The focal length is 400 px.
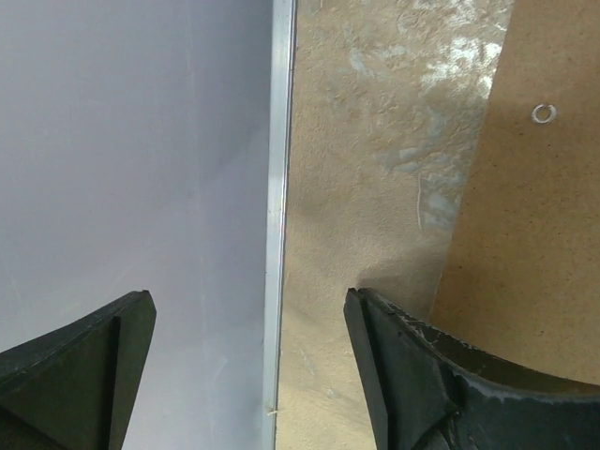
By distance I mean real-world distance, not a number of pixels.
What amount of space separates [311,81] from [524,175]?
69 millimetres

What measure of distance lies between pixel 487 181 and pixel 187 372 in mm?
186

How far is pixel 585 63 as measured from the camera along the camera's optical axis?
0.09 m

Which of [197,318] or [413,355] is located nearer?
[413,355]

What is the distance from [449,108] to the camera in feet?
0.37

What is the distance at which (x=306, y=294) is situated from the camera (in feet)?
0.56

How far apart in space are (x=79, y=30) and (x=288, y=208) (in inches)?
3.61

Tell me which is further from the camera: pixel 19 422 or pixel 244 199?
pixel 244 199

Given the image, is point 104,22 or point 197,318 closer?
point 104,22

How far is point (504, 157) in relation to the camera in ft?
0.36

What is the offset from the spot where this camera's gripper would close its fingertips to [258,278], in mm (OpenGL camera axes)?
(-7, -5, -86)

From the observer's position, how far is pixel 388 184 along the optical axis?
0.427ft

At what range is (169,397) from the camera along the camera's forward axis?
0.717 ft

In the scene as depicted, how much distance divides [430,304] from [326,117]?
0.07 metres

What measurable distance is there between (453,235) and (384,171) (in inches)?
1.12

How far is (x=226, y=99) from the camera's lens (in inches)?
6.68

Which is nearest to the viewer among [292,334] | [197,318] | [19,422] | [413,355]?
[19,422]

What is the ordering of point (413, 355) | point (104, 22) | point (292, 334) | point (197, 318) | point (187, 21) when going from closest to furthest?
point (413, 355) → point (104, 22) → point (187, 21) → point (292, 334) → point (197, 318)

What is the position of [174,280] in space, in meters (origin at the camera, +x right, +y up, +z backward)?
(-0.061, -0.027, -0.191)

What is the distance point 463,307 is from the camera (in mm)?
130

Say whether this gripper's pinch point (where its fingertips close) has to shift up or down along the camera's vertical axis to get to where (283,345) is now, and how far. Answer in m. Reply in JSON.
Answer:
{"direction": "down", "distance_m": 0.031}

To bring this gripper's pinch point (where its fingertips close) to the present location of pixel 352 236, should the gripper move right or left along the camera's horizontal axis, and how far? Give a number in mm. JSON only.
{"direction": "right", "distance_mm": 36}

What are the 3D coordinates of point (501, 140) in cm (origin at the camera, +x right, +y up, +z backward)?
(5.2, 2.2, -10.7)

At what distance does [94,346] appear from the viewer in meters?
0.10

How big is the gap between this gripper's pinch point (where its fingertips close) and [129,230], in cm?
5.9

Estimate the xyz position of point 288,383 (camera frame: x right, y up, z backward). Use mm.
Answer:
(-6, -79, -199)

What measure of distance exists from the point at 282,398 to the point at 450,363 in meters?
0.15
